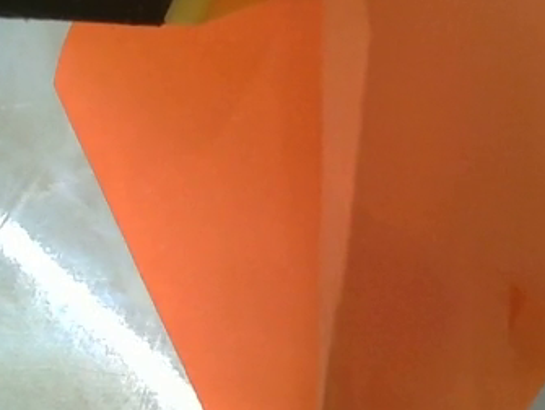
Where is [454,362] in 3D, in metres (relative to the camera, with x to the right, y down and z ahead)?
(0.030, 0.026, 0.102)

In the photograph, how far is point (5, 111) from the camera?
0.380 ft

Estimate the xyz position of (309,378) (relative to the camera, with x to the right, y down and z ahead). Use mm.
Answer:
(6, 29, 108)

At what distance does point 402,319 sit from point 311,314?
0.59 inches

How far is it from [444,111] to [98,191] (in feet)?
0.198

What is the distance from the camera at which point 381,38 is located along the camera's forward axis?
9.9cm

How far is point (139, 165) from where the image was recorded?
11.2cm

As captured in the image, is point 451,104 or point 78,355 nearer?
point 451,104

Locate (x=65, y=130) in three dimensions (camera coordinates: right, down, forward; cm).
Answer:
(-3.6, -1.3, 11.4)

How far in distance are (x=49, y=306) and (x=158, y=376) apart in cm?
2.3

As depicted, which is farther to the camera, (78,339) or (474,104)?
(78,339)

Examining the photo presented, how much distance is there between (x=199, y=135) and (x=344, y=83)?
26 mm

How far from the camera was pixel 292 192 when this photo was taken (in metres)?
0.105

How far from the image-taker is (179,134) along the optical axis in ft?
0.359

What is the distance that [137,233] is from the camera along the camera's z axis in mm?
113

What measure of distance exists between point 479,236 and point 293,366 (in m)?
0.038

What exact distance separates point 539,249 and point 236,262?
1.94 inches

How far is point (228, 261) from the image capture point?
4.30 inches

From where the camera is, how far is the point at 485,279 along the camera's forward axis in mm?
100

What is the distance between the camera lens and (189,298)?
0.112m
